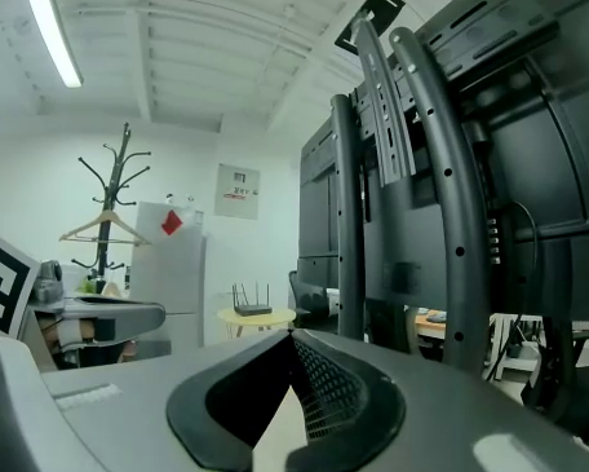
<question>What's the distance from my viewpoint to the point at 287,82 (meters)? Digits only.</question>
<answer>1.77</answer>
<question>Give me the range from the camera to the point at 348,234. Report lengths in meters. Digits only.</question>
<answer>0.37</answer>
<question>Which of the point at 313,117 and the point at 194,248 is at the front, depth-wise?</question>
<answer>point at 194,248</answer>
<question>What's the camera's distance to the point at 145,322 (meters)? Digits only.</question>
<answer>0.15</answer>
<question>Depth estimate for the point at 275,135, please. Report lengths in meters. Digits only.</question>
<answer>2.43</answer>
